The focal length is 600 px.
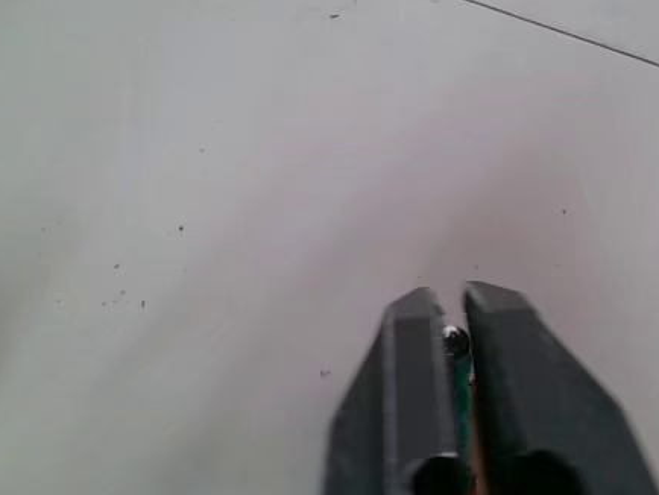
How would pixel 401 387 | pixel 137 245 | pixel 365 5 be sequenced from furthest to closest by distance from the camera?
pixel 365 5
pixel 137 245
pixel 401 387

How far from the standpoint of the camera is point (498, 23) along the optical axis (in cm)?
14.1

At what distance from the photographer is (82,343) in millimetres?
116

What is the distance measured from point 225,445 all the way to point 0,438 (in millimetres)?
42

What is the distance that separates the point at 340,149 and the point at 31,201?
2.70 inches

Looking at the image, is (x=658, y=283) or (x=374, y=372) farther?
(x=658, y=283)

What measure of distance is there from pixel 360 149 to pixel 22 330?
0.077 metres

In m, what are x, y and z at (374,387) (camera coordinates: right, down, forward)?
(0.006, 0.017, 0.071)

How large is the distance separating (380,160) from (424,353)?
0.062m

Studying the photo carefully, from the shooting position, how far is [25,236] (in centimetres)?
13.1

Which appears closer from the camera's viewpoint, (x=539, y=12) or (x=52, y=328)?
(x=52, y=328)

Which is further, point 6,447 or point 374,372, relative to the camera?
point 6,447

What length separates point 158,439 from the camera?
0.338ft

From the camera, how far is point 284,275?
11.6cm

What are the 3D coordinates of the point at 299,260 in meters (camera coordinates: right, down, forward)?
(-0.005, 0.003, 0.117)

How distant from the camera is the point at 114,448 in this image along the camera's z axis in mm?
104

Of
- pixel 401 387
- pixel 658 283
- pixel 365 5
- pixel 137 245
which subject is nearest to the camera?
pixel 401 387

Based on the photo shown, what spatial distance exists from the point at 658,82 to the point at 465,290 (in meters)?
0.071

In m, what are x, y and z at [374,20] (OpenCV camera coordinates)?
(0.011, -0.055, 0.148)

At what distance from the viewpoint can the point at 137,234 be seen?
4.98 inches

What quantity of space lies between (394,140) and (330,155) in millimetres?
14

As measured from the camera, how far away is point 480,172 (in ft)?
0.393

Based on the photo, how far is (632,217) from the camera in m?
0.108
